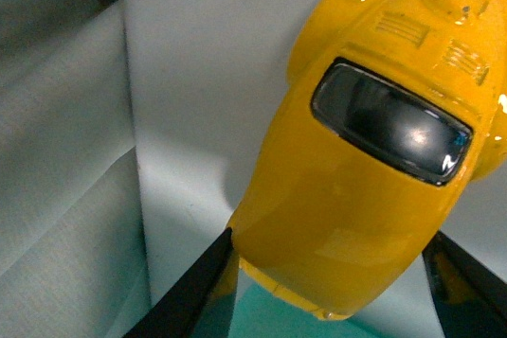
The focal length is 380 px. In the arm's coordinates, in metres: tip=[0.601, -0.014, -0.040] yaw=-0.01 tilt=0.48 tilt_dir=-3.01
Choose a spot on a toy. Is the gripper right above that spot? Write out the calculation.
Toy: at (416, 73)
Where the gripper would land: (323, 229)
Offset right in the picture: about 0.015 m
Offset up in the picture: about 0.050 m
Picture right, in the arm's axes = (cos(yaw), sin(yaw)) = (cos(-0.01), sin(-0.01)) = (1.000, -0.010)
Picture up, in the arm's axes = (-sin(yaw), cos(yaw)) = (0.010, 1.000)
Move = offset right * picture right + offset up * picture up = 0.015 * (1.000, -0.010) + 0.050 * (0.010, 1.000) = (0.015, 0.050) m
Target = tip + move = (0.601, -0.014) + (0.015, 0.050) = (0.616, 0.036) m
Length of the move = sqrt(0.015^2 + 0.050^2) = 0.052 m
Lined up (within 0.02 m)? 0.052 >= 0.02, so no
